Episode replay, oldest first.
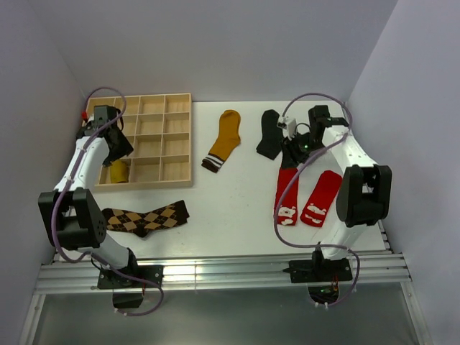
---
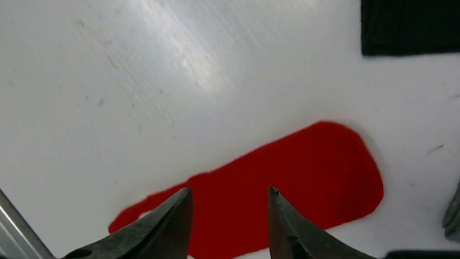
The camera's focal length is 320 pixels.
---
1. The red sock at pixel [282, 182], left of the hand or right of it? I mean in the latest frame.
right
